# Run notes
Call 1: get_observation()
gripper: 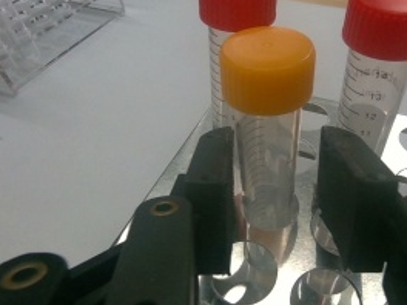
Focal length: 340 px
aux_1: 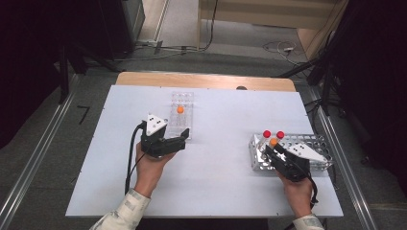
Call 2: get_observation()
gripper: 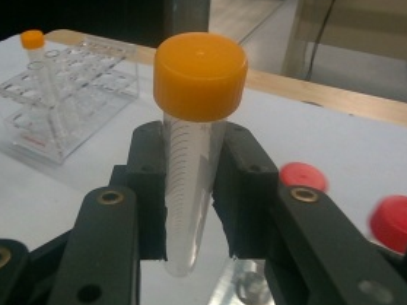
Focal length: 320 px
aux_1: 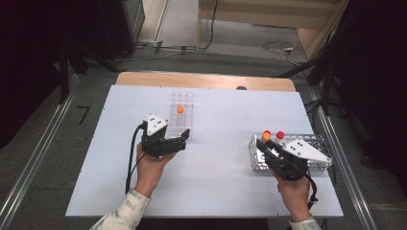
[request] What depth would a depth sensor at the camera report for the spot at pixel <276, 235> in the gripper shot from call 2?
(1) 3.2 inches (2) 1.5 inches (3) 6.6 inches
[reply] 1
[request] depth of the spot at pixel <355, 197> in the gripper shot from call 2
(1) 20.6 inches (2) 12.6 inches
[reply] 2
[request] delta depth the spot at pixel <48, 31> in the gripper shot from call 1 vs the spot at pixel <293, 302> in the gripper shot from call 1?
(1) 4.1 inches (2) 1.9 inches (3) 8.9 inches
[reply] 3
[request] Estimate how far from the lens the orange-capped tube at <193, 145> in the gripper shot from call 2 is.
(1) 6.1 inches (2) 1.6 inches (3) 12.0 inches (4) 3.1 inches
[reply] 4
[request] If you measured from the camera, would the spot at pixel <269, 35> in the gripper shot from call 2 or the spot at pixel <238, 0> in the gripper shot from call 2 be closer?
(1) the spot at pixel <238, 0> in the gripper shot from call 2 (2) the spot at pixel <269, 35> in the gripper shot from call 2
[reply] 2
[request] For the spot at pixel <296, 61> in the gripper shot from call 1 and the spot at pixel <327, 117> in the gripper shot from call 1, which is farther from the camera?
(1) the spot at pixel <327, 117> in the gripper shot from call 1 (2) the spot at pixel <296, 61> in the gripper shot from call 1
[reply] 1
